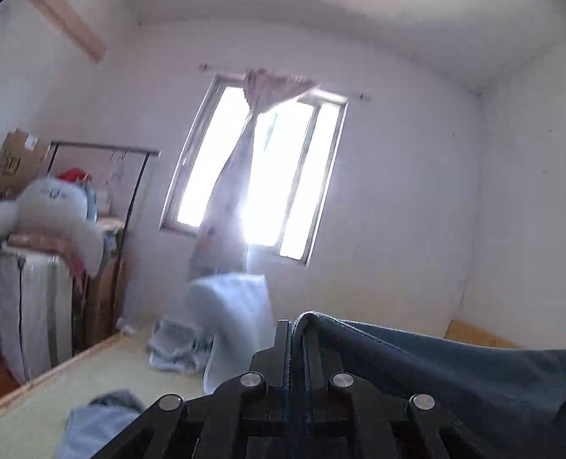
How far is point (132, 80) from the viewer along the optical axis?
162.0 centimetres

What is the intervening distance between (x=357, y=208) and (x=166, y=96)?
1566 millimetres

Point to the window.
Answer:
(256, 170)

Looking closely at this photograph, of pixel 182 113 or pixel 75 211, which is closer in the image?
pixel 75 211

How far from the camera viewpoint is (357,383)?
7.0cm

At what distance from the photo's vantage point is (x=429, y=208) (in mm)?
1602

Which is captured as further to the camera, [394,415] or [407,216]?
[407,216]

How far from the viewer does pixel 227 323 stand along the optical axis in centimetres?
112.3

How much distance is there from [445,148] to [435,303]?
115.6cm

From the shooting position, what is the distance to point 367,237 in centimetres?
157.6

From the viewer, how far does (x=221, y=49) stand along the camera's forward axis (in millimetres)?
1661

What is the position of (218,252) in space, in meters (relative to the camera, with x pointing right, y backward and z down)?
(-0.363, -1.436, 0.123)

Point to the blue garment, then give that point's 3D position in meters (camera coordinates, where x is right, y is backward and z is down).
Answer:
(489, 382), at (0.111, -0.089, 0.078)

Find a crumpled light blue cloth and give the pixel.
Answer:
(94, 425)

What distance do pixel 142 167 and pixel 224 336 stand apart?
3.524 ft

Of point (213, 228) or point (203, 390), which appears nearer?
point (203, 390)

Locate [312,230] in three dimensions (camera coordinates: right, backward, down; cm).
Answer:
(18.2, -159.4, 0.8)

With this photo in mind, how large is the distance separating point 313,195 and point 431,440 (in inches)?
65.75

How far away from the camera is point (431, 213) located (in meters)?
1.599

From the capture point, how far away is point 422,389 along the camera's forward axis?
98 mm
